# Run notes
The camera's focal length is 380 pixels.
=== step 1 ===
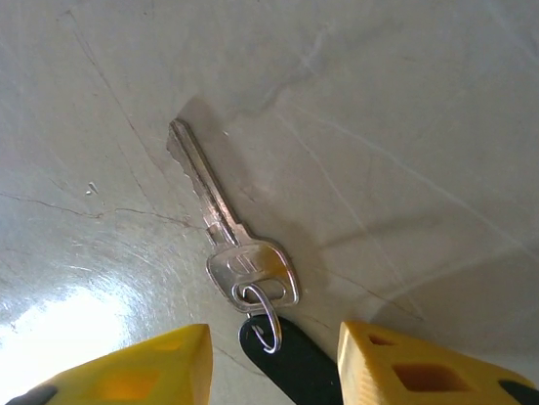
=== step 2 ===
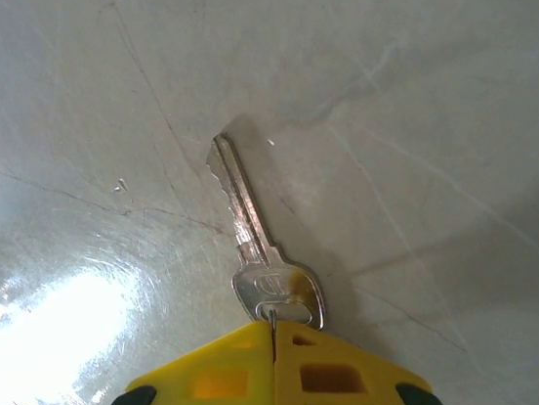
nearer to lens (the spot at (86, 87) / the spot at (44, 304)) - The spot at (86, 87).
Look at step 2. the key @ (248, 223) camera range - 9 cm.
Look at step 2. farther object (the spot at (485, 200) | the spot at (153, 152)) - The spot at (153, 152).
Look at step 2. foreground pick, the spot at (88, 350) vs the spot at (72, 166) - The spot at (72, 166).
